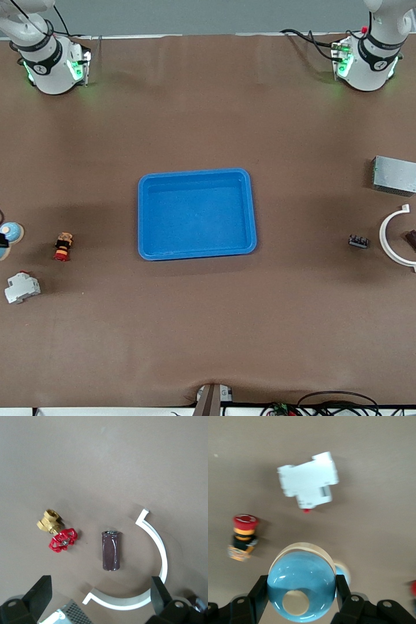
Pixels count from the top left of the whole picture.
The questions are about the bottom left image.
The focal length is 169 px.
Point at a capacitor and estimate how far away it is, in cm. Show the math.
Pixel: (111, 550)
Endpoints: (111, 530), (111, 570)
Span in pixels = 570 − 530 = 40 px
True span ≈ 6.6 cm
Distance = focal length × true span ÷ span in pixels = 169 × 6.6 ÷ 40 = 27.9 cm
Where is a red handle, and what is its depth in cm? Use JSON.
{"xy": [64, 540], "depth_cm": 27.9}
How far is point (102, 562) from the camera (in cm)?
28.4
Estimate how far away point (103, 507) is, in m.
0.290
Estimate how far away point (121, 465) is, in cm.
27.3
